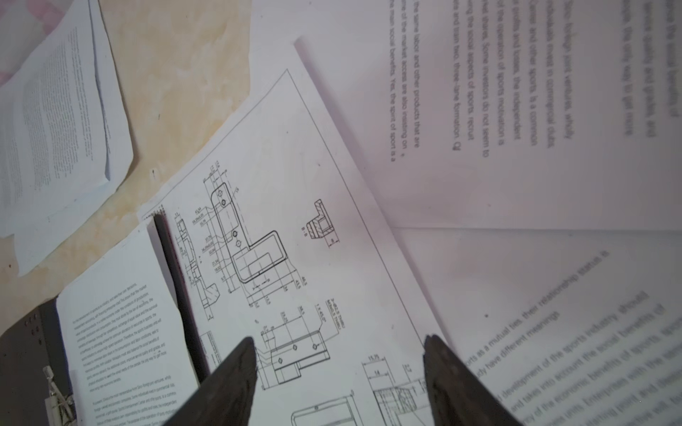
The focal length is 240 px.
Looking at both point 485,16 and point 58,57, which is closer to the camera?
point 485,16

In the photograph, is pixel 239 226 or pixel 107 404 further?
pixel 107 404

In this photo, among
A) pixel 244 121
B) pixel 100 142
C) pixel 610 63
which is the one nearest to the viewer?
pixel 610 63

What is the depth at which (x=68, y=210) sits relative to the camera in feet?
0.91

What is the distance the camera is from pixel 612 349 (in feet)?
0.33

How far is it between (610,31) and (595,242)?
0.08 meters

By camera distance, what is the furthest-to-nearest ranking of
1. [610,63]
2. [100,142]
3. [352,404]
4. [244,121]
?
[100,142], [244,121], [352,404], [610,63]

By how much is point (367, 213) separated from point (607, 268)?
0.348ft

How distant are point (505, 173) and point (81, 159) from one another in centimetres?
39.6

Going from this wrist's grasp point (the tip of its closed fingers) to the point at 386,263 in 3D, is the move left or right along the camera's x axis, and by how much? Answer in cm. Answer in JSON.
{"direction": "right", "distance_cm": 2.8}

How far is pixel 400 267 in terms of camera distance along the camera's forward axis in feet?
0.43

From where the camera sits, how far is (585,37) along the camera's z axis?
0.10 m

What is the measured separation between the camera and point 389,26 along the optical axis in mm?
135

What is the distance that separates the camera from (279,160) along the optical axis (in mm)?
163

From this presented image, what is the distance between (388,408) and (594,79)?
0.18 meters

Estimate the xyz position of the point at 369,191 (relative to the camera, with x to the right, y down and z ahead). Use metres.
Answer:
(0.018, -0.012, 0.139)

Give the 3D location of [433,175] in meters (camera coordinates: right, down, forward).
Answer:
(0.050, -0.019, 0.126)

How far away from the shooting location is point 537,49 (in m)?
0.11

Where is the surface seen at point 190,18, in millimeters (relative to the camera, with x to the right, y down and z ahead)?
(-123, -152, 198)

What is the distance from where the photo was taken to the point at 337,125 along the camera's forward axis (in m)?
0.15

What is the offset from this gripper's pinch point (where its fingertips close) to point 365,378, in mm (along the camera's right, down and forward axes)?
(17, 40, 46)

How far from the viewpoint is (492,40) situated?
0.12 m

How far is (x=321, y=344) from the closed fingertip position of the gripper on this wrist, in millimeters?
64

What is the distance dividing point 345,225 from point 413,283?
0.05 m

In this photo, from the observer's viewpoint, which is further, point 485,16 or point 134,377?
point 134,377

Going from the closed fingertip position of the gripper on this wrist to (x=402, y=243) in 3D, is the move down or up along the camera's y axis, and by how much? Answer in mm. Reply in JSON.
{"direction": "up", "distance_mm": 35}

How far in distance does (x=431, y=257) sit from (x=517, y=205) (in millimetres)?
45
